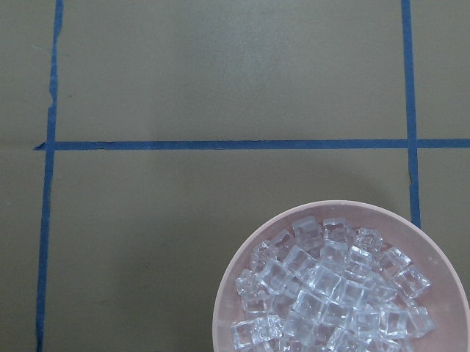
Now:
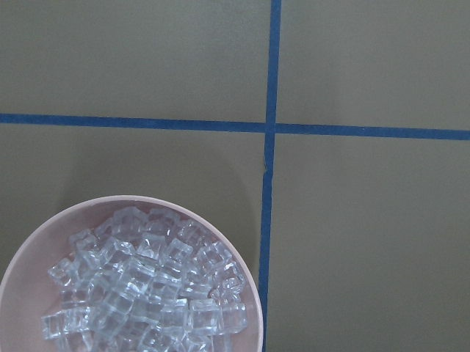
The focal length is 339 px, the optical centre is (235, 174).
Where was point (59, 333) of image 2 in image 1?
[248, 342]
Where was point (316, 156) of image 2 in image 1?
[457, 167]
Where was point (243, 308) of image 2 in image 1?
[425, 312]
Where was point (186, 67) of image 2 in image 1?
[331, 92]
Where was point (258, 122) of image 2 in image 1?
[400, 139]
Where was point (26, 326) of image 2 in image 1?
[226, 335]
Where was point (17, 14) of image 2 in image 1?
[177, 54]
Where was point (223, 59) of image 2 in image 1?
[364, 84]
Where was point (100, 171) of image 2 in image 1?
[256, 189]
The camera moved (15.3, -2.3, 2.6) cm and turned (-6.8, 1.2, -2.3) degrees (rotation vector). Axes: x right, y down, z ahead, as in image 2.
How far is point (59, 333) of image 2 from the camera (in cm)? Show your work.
Match in image 1: (248, 342)
Lens distortion: small
With the camera's turn undone = (248, 342) rotated by (6.8, -1.2, 2.3) degrees = (235, 295)
Shift in x = 235 - 59 = 176 px
Pixels from centre = 235 - 235 = 0 px
Depth = (focal length × move right - pixels from centre × move ahead) / shift = (339 × 15.3 - 0 × 2.6) / 176 = (5186.7 - 0) / 176 = 5186.7 / 176 = 29.5 cm
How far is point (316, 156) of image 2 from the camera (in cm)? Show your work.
Match in image 1: (457, 167)
Lens distortion: small
With the camera's turn undone = (457, 167) rotated by (6.8, -1.2, 2.3) degrees = (450, 136)
Shift in x = 450 - 316 = 134 px
Pixels from centre = 450 - 235 = 215 px
Depth = (focal length × move right - pixels from centre × move ahead) / shift = (339 × 15.3 - 215 × 2.6) / 134 = (5186.7 - 559) / 134 = 4627.7 / 134 = 34.5 cm
